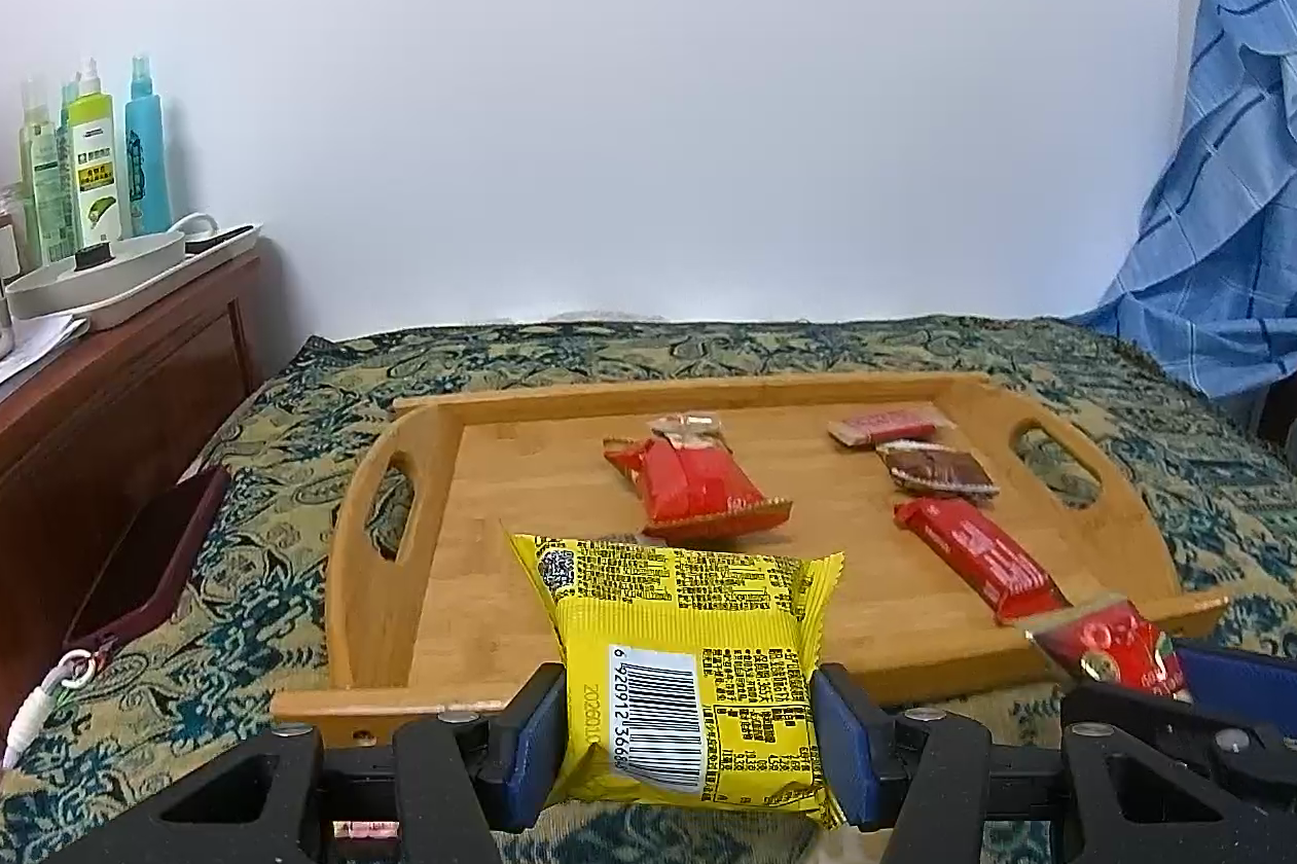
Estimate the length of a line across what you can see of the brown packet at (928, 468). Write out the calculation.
True span ≈ 5.5 cm
Edge pixels: (884, 464), (989, 474)
Span in the image = √((989 - 884)² + (474 - 464)²) = 105 px
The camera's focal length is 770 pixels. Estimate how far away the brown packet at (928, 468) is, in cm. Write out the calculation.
Depth = focal length · true span / span in the image = 770 · 5.5 / 105 = 40.3 cm
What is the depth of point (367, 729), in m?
0.23
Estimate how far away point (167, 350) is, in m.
0.46
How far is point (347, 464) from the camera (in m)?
0.42
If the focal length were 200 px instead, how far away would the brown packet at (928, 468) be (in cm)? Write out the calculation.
Depth = focal length · true span / span in the image = 200 · 5.5 / 105 = 10.5 cm
